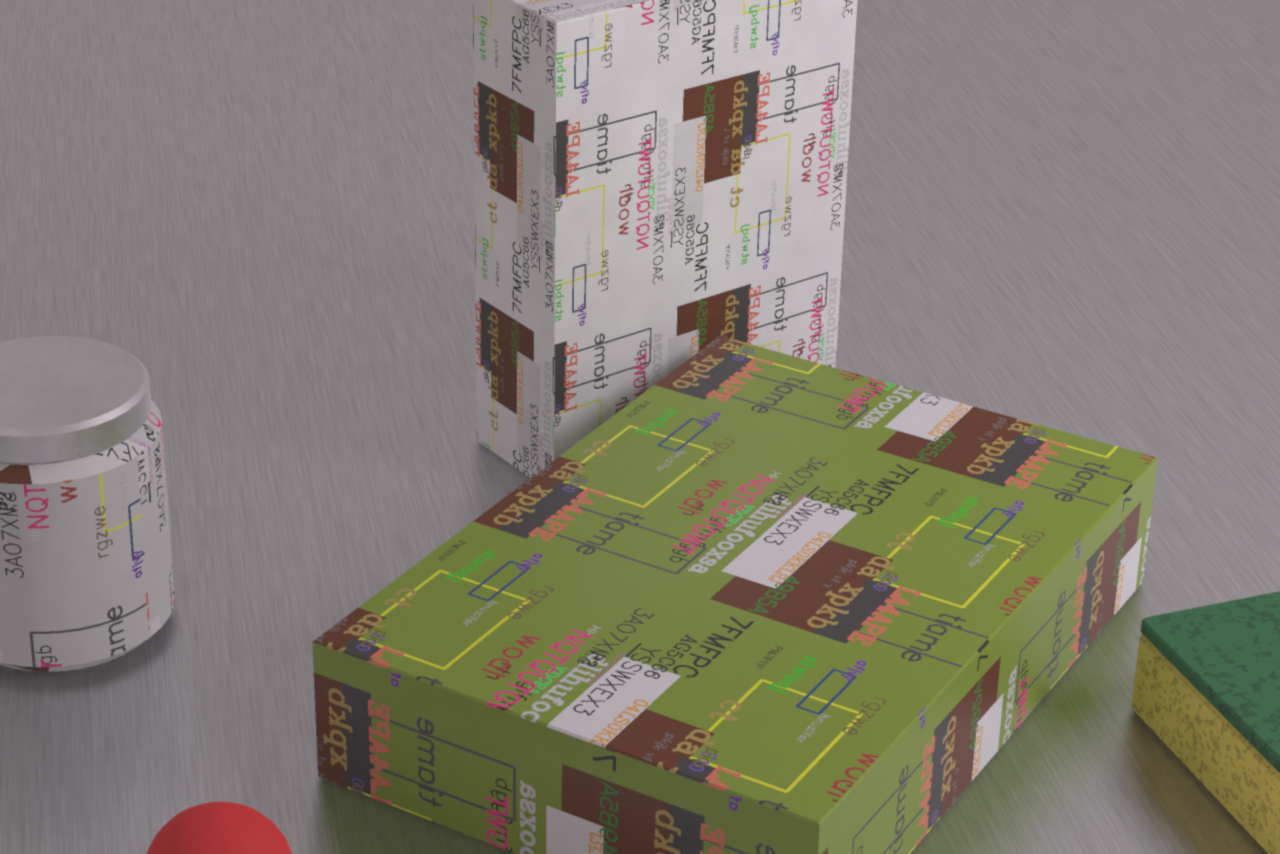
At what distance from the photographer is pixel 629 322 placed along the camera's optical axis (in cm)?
117.0

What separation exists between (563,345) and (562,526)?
0.431 ft

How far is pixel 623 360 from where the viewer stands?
117.6cm

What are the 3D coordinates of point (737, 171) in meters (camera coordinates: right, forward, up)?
(0.042, 1.174, 0.109)

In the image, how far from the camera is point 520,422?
3.899ft

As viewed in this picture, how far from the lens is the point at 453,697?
0.943 metres

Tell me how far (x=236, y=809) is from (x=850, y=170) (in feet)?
2.327

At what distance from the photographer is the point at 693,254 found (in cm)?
117.7

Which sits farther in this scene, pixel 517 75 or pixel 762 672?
pixel 517 75

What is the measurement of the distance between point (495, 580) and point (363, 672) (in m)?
0.069

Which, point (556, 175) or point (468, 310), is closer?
point (556, 175)

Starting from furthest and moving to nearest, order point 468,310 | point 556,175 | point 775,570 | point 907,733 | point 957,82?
point 957,82, point 468,310, point 556,175, point 775,570, point 907,733

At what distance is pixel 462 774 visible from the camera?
3.136ft

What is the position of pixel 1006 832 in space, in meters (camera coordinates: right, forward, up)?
(0.130, 0.976, -0.144)

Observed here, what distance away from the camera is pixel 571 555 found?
3.356 feet

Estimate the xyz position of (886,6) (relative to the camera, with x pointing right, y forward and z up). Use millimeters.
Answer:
(156, 1745, 266)

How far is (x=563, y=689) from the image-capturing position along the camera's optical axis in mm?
944

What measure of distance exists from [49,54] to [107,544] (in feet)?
2.234

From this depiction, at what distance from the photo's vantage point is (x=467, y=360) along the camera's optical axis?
1295mm

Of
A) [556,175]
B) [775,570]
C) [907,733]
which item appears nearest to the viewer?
[907,733]

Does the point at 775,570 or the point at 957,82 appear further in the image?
the point at 957,82

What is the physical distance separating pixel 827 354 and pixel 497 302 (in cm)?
16.6

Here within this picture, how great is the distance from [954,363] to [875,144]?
0.891ft
